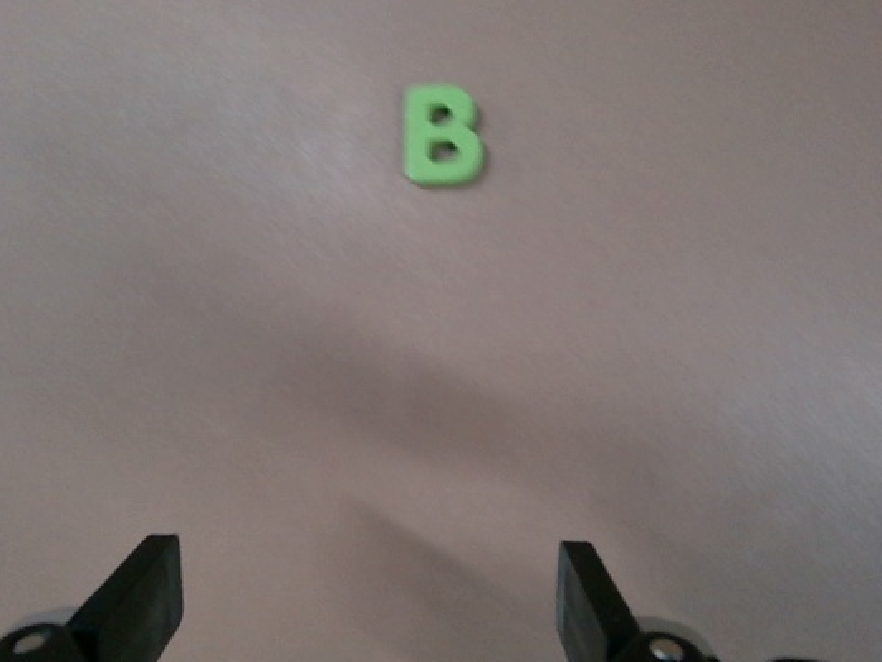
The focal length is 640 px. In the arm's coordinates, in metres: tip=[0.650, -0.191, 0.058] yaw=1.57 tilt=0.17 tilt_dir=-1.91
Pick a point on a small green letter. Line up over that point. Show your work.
Small green letter: pixel (444, 146)
Spot straight below the gripper: (409, 498)
Error right in the picture ≈ 0.015 m
Error up in the picture ≈ 0.121 m
Picture right, in the arm's axes = (cos(yaw), sin(yaw)) = (cos(1.57), sin(1.57)) = (0.001, 1.000)
Picture up, in the arm's axes = (-sin(yaw), cos(yaw)) = (-1.000, 0.001)
Move = error right × picture right + error up × picture up = 0.015 × (0.001, 1.000) + 0.121 × (-1.000, 0.001) = (-0.121, 0.015) m
Goal = tip + move = (0.650, -0.191) + (-0.121, 0.015) = (0.529, -0.176) m
Length of the move = √((-0.121)² + 0.015²) = 0.122 m
Lined up before the move (within 0.02 m)? 0.122 ≥ 0.02, so no
